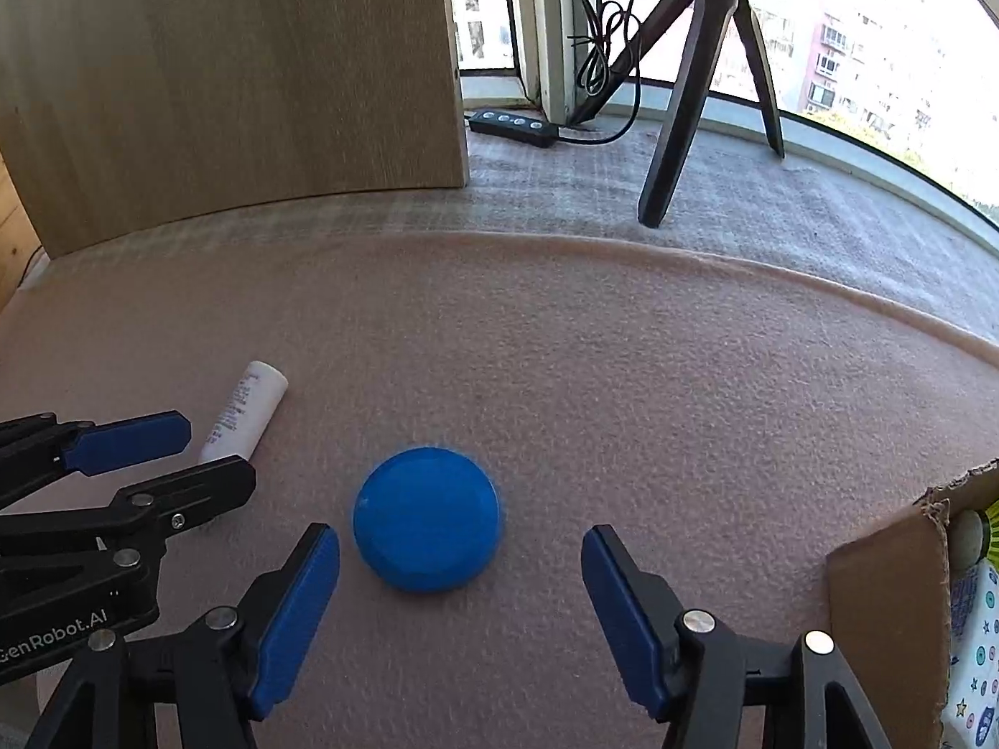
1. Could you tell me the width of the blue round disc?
About 2.0 inches
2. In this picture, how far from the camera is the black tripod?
About 6.1 inches
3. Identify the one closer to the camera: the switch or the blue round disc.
The blue round disc
